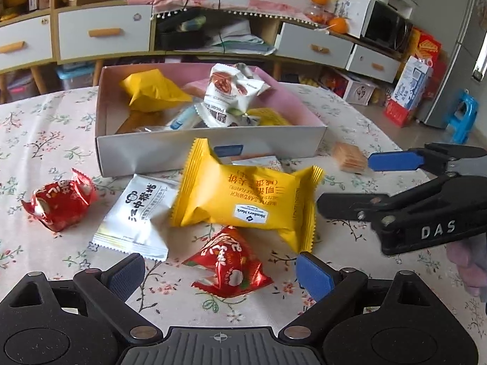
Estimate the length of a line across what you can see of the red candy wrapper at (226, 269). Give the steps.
True span: about 4.1 cm
Edge pixels: (200, 289), (252, 251)
Span in the image = sqrt((252 - 200)^2 + (289 - 251)^2) = 64 px
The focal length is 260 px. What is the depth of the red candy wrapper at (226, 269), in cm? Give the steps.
Depth = focal length * true span / span in the image = 260 * 4.1 / 64 = 16.7 cm
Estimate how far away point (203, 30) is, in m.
0.940
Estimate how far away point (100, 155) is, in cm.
21.5
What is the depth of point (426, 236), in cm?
11.2
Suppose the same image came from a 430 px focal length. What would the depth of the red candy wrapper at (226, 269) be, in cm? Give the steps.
Depth = focal length * true span / span in the image = 430 * 4.1 / 64 = 27.5 cm
